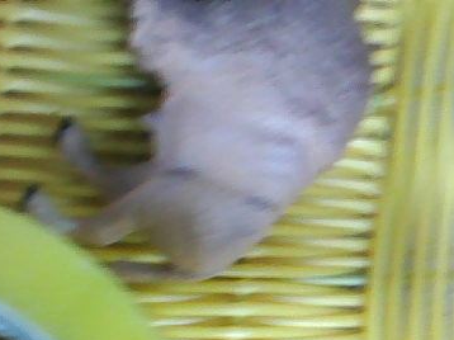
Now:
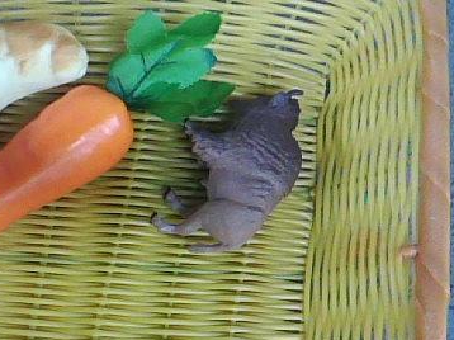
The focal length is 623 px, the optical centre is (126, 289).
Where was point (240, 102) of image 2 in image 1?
out of view
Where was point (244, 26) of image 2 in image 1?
out of view
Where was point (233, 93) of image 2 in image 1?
out of view
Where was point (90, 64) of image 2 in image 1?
out of view
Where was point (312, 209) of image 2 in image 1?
[382, 133]
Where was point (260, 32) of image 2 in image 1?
out of view
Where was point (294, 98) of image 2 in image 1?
out of view
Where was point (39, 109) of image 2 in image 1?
out of view
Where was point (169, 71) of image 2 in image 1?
out of view
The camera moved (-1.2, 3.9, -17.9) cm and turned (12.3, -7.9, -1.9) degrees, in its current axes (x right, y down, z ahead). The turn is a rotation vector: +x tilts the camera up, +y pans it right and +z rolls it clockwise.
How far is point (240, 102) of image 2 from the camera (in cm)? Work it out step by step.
Same point in image 1: out of view, so can't triangulate
Depth by eye ≈ 32.7 cm
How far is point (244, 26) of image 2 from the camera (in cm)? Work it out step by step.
Same point in image 1: out of view, so can't triangulate
Depth by eye ≈ 32.9 cm
